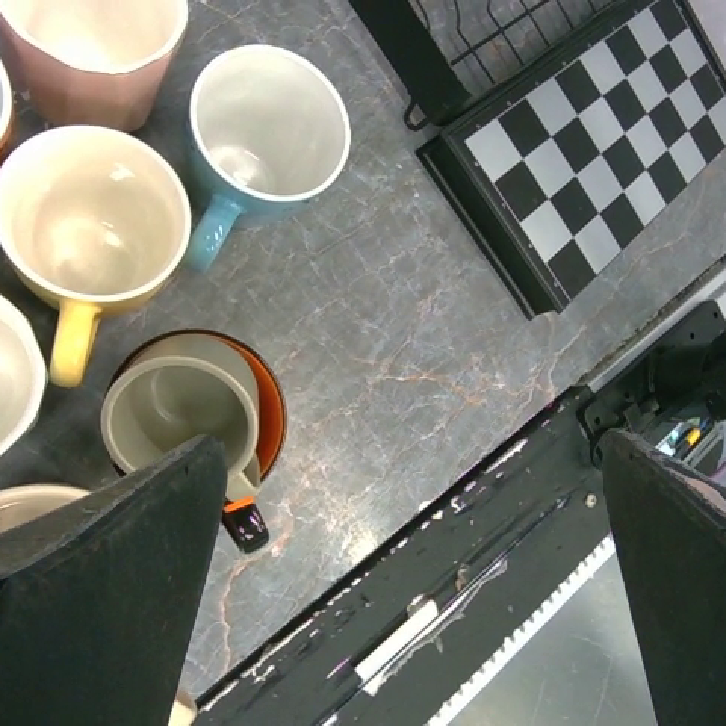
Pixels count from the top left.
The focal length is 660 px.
Prompt: Viewing this photo the right way up, on which side of the yellow cup at pixel [91, 212] does the blue cup at pixel [269, 144] appear: left or right?
Response: Right

Prompt: Would you disagree or agree that, from the camera's view, the yellow cup at pixel [91, 212] is not on the gripper's right?
Response: Agree

